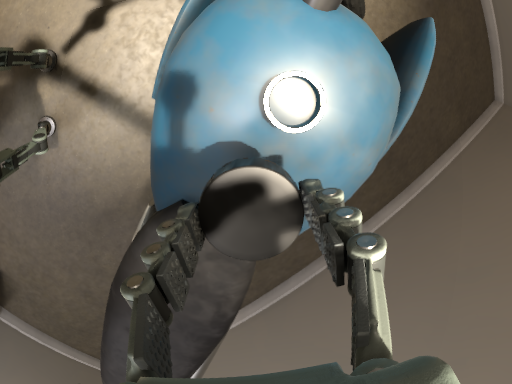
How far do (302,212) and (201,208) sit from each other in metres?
0.06

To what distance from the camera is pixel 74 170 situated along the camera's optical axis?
3.245ft

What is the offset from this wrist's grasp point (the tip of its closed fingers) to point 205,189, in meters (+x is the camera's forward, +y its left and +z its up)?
(-0.004, 0.025, 0.018)

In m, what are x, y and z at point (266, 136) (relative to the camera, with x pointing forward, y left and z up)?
(0.220, -0.009, 0.047)

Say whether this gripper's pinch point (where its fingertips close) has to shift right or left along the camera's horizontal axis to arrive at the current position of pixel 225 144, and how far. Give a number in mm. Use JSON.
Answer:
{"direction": "left", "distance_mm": 24}

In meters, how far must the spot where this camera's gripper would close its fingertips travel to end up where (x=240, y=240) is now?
0.02

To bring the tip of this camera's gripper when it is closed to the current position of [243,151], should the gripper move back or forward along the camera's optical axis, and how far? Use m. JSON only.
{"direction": "forward", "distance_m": 0.082}

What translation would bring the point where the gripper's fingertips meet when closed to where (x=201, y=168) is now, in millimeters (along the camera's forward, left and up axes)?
(106, 51, 39)

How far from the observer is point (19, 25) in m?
0.60

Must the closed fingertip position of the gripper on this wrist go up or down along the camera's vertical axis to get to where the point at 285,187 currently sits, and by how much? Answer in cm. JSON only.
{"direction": "up", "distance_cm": 1.9}

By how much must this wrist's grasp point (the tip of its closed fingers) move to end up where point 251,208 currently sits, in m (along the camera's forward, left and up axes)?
(0.000, 0.000, 0.007)

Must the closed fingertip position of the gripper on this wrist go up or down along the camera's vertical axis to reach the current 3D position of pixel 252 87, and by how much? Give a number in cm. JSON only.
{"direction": "up", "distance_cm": 10.1}

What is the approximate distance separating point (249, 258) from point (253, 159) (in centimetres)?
6.1

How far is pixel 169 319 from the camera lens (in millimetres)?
99

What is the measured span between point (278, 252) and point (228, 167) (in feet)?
0.20

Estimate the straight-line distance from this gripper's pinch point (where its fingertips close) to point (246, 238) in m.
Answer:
0.01

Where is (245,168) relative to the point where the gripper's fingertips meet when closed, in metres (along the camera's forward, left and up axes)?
(-0.009, 0.003, 0.029)

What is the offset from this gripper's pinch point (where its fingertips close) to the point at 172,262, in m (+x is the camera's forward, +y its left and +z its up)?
(-0.042, 0.033, -0.014)

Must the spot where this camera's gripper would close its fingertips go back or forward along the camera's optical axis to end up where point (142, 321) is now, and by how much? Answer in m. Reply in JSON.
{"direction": "back", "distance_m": 0.075}

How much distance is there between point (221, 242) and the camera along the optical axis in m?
0.16
